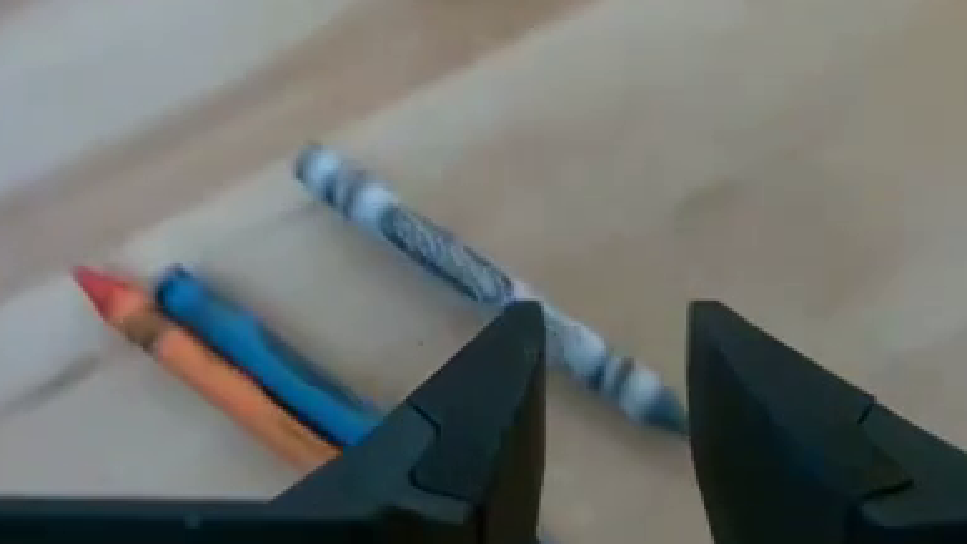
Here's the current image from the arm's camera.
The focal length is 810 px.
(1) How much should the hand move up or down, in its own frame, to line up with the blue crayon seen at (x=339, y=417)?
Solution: Move 0.03 meters down.
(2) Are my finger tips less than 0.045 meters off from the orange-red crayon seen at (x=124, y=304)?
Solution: No
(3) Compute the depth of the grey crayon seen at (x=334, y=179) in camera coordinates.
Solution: About 0.16 meters.
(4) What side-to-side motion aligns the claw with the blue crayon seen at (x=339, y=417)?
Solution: Looks like 0.05 meters to the left.
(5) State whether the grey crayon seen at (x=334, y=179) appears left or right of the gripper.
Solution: Looks like left.
